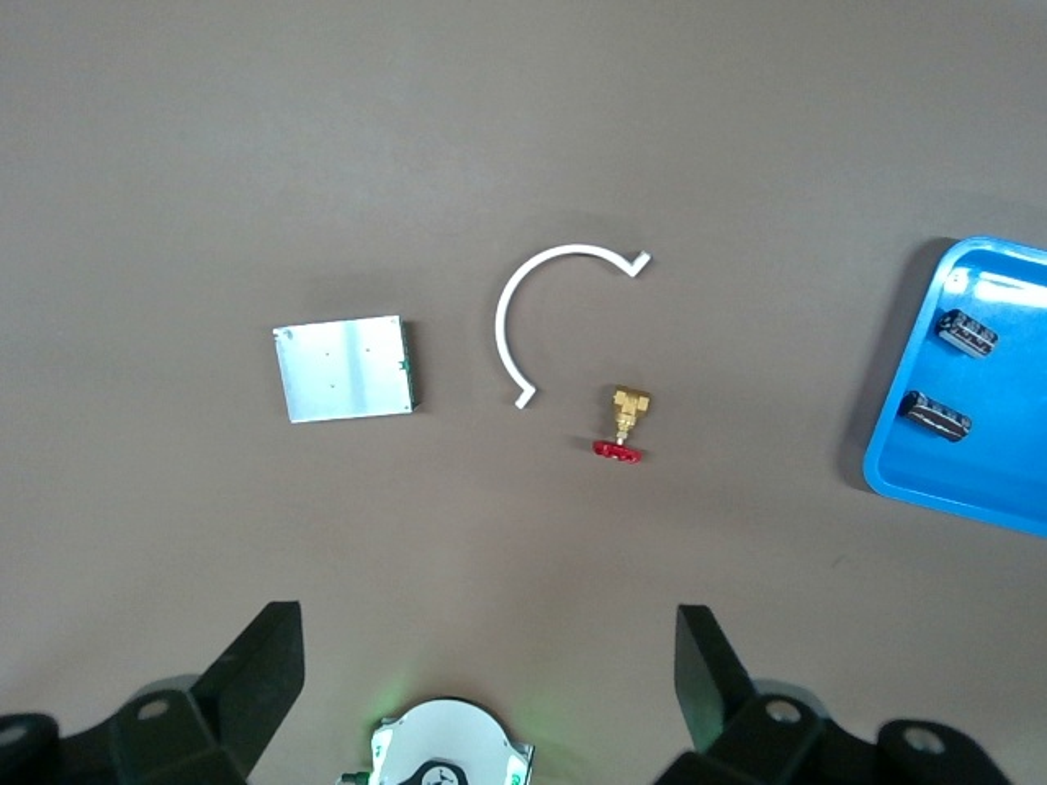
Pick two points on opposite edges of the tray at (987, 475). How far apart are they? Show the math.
Real size ≈ 26.4 cm
Opposite edges: (951, 513), (1020, 245)
Apparent size = √((1020 - 951)² + (513 - 245)²) = 277 px
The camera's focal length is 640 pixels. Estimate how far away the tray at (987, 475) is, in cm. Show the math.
Depth = focal length · real size / apparent size = 640 · 26.4 / 277 = 61.0 cm
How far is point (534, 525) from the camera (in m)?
0.698
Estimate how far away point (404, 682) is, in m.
0.748
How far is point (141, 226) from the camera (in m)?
0.653
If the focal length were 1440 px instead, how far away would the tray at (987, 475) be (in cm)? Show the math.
Depth = focal length · real size / apparent size = 1440 · 26.4 / 277 = 137.2 cm
